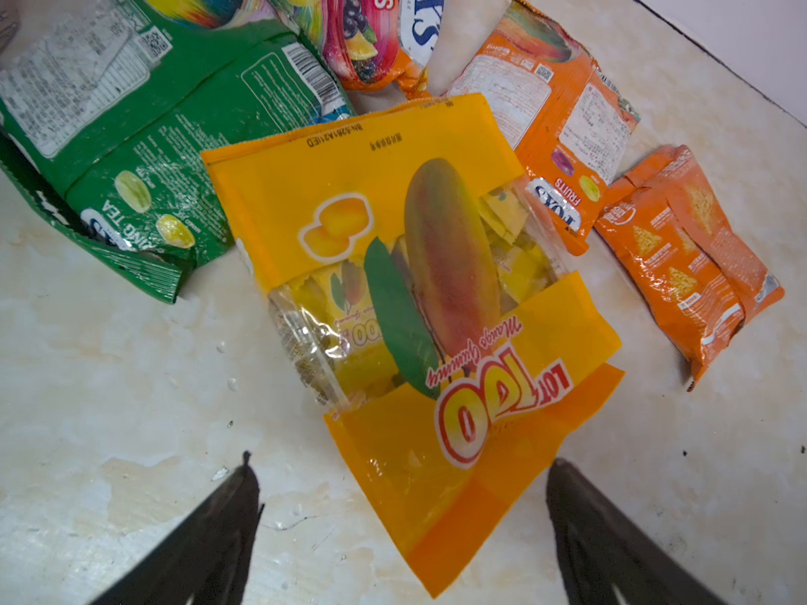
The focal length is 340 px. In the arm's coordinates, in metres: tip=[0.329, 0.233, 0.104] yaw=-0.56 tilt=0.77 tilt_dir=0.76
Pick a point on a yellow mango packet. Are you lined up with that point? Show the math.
Yellow mango packet: pixel (418, 293)
Spot straight below the gripper: (378, 460)
Gap right in the image ≈ 0.016 m
Gap up in the image ≈ 0.058 m
Image right, in the arm's axes = (cos(yaw), sin(yaw)) = (cos(-0.56), sin(-0.56)) = (0.847, -0.531)
Image up, in the arm's axes = (-sin(yaw), cos(yaw)) = (0.531, 0.847)
Move = gap right × image right + gap up × image up = 0.016 × (0.847, -0.531) + 0.058 × (0.531, 0.847) = (0.044, 0.041) m
New position = tip + move = (0.329, 0.233) + (0.044, 0.041) = (0.373, 0.274) m
Distance to move = √(0.044² + 0.041²) = 0.060 m
Lined up (within 0.02 m)? 0.060 ≥ 0.02, so no
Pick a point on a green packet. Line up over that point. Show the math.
Green packet: pixel (140, 146)
Spot straight below the gripper: (378, 460)
Gap right in the image ≈ -0.105 m
Gap up in the image ≈ 0.121 m
Image right, in the arm's axes = (cos(yaw), sin(yaw)) = (cos(-0.56), sin(-0.56)) = (0.847, -0.531)
Image up, in the arm's axes = (-sin(yaw), cos(yaw)) = (0.531, 0.847)
Move = gap right × image right + gap up × image up = -0.105 × (0.847, -0.531) + 0.121 × (0.531, 0.847) = (-0.025, 0.158) m
New position = tip + move = (0.329, 0.233) + (-0.025, 0.158) = (0.304, 0.391) m
Distance to move = √((-0.025)² + 0.158²) = 0.160 m
Already lined up (within 0.02 m)? 0.160 ≥ 0.02, so no
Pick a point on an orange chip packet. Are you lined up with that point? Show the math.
Orange chip packet: pixel (685, 262)
Spot straight below the gripper: (378, 460)
Gap right in the image ≈ 0.216 m
Gap up in the image ≈ 0.099 m
Image right, in the arm's axes = (cos(yaw), sin(yaw)) = (cos(-0.56), sin(-0.56)) = (0.847, -0.531)
Image up, in the arm's axes = (-sin(yaw), cos(yaw)) = (0.531, 0.847)
Move = gap right × image right + gap up × image up = 0.216 × (0.847, -0.531) + 0.099 × (0.531, 0.847) = (0.236, -0.031) m
New position = tip + move = (0.329, 0.233) + (0.236, -0.031) = (0.565, 0.202) m
Distance to move = √(0.236² + (-0.031)²) = 0.238 m
Lined up (within 0.02 m)? 0.238 ≥ 0.02, so no
